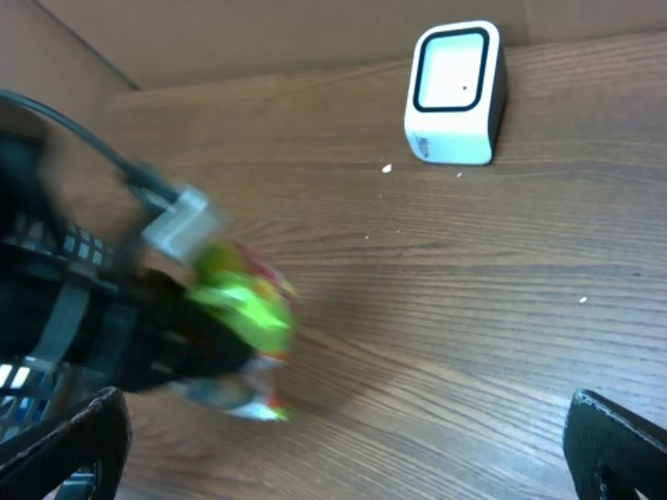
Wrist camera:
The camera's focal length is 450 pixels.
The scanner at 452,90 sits 44.8cm from the camera.
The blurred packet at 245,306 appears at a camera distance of 30.6cm.
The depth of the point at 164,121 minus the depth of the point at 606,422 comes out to 76.6cm.
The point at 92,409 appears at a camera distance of 8.4cm.
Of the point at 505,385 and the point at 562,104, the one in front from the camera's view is the point at 505,385.
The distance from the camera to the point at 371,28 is 57.9cm.
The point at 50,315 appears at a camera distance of 24.1cm.
